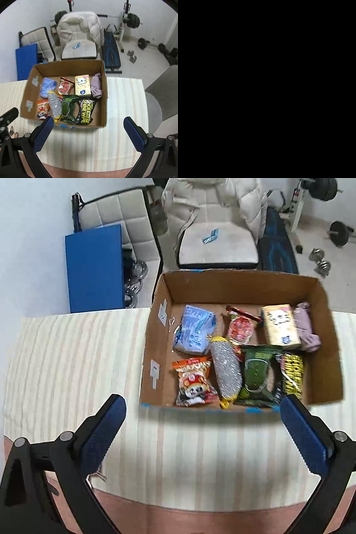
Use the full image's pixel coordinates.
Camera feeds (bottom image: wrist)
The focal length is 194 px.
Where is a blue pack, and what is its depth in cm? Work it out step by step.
Location: (193, 334)
Edge pixels: (188, 353), (201, 308)
Apparent span = √((201 − 188)² + (353 − 308)²) = 47 px
Real span ≈ 9.5 cm
Depth = focal length × real span / apparent span = 194 × 9.5 / 47 = 39.2 cm
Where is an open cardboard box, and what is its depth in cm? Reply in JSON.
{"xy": [330, 353], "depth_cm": 29.5}
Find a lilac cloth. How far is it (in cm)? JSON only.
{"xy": [307, 330], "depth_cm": 35.0}
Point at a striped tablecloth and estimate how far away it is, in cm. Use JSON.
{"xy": [76, 359], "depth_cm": 41.8}
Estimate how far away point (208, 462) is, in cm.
31.5
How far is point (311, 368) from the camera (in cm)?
36.3
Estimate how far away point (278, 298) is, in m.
0.405
